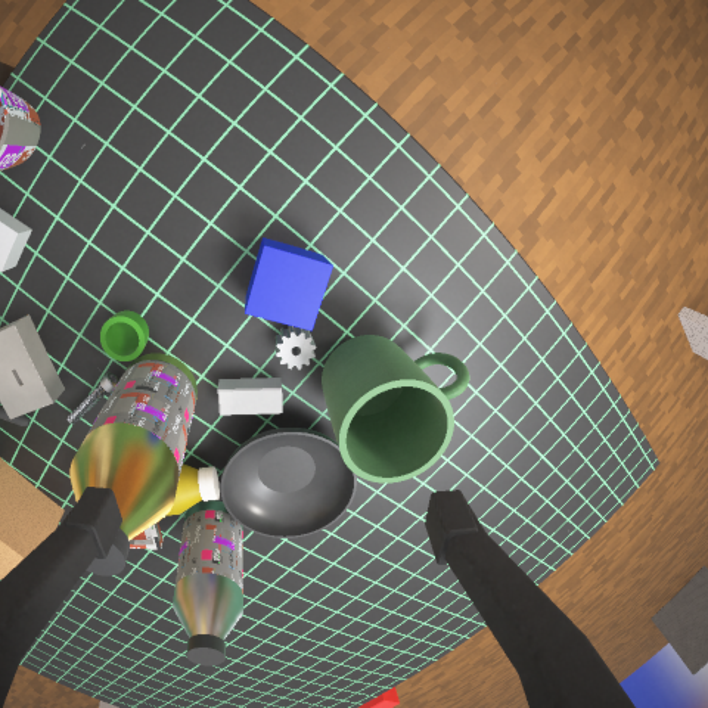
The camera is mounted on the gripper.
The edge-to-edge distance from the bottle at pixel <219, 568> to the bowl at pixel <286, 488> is 0.010 meters.
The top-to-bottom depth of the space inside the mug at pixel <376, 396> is 0.091 meters.
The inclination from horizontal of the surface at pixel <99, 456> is 62°.
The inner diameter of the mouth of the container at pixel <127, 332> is 0.028 meters.
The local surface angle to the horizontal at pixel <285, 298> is 0°.
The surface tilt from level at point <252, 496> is 28°.
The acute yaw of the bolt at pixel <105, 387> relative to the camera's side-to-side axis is 36°.
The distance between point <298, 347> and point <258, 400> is 0.054 meters.
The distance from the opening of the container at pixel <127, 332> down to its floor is 0.015 meters.
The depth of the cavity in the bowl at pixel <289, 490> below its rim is 0.030 meters.
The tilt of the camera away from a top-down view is 25°.
